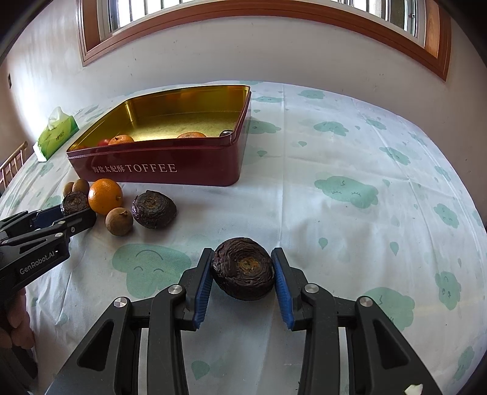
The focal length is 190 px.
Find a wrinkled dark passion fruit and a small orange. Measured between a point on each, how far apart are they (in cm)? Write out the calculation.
Wrinkled dark passion fruit: at (242, 269), depth ~ 9.8 cm
Small orange: at (105, 196), depth ~ 13.7 cm
Gap across the image ~ 13.2 cm
Depth gap = 13.7 - 9.8 = 3.9 cm
Total distance = sqrt(gap across the image**2 + depth gap**2) = sqrt(13.2**2 + 3.9**2) = 13.8 cm
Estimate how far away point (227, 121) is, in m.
0.261
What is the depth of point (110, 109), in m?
0.400
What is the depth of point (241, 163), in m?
0.188
